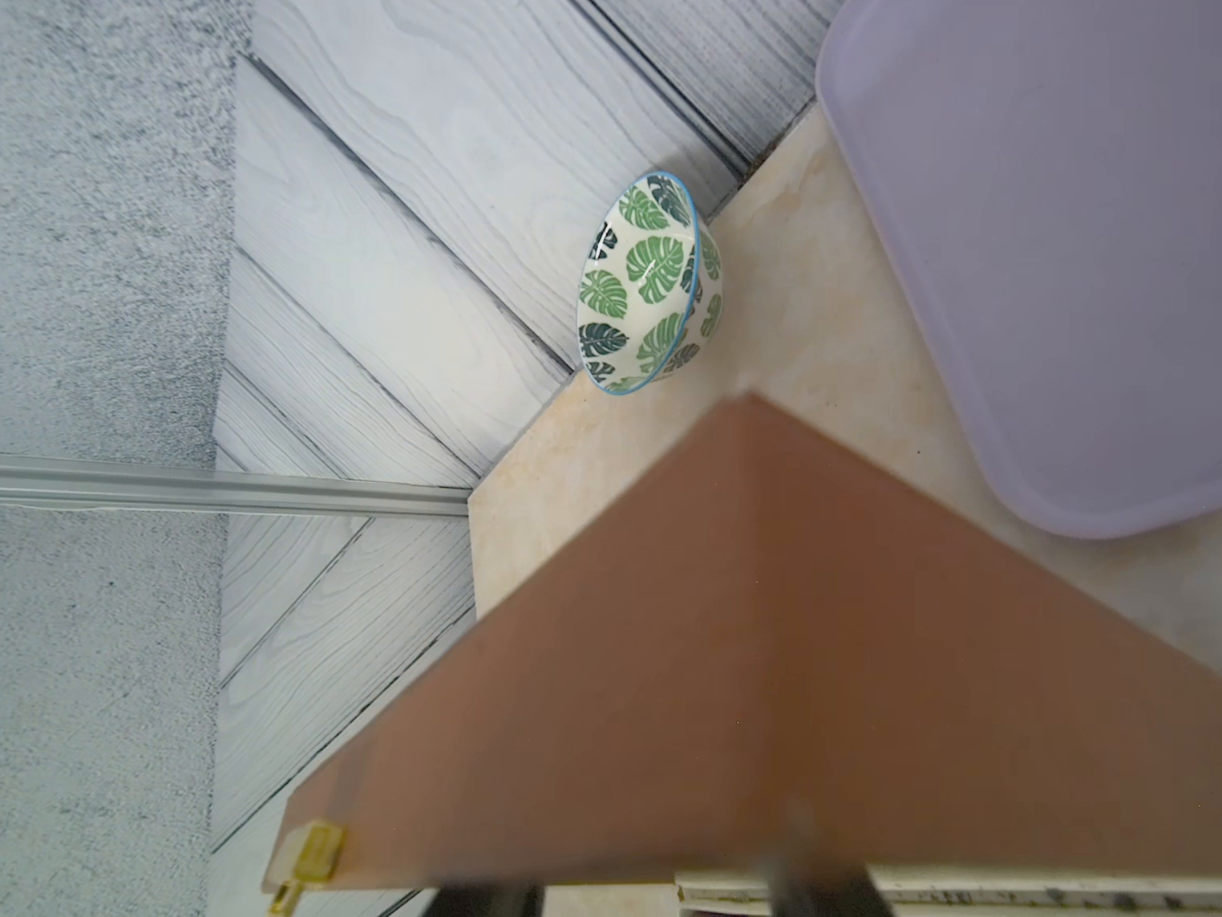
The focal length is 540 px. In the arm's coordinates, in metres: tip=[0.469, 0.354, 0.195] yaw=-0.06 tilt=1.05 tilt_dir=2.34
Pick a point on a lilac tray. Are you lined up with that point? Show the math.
Lilac tray: pixel (1136, 139)
Where the gripper would land if it went straight down: (653, 775)
Error right in the picture ≈ 0.051 m
Error up in the picture ≈ 0.174 m
Picture right, in the arm's axes = (cos(yaw), sin(yaw)) = (cos(-0.06), sin(-0.06)) = (0.998, -0.060)
Picture up, in the arm's axes = (-sin(yaw), cos(yaw)) = (0.060, 0.998)
Move = error right * picture right + error up * picture up = 0.051 * (0.998, -0.060) + 0.174 * (0.060, 0.998) = (0.061, 0.171) m
Target = tip + move = (0.469, 0.354) + (0.061, 0.171) = (0.530, 0.525) m
Length of the move = sqrt(0.061^2 + 0.171^2) = 0.182 m
Lined up (within 0.02 m)? 0.182 >= 0.02, so no
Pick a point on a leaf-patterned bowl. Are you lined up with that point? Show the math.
Leaf-patterned bowl: pixel (650, 286)
Where the gripper would land if it went straight down: (653, 775)
Error right in the picture ≈ -0.191 m
Error up in the picture ≈ 0.207 m
Picture right, in the arm's axes = (cos(yaw), sin(yaw)) = (cos(-0.06), sin(-0.06)) = (0.998, -0.060)
Picture up, in the arm's axes = (-sin(yaw), cos(yaw)) = (0.060, 0.998)
Move = error right * picture right + error up * picture up = -0.191 * (0.998, -0.060) + 0.207 * (0.060, 0.998) = (-0.178, 0.218) m
Target = tip + move = (0.469, 0.354) + (-0.178, 0.218) = (0.291, 0.572) m
Length of the move = sqrt((-0.178)^2 + 0.218^2) = 0.281 m
Lined up (within 0.02 m)? 0.281 >= 0.02, so no
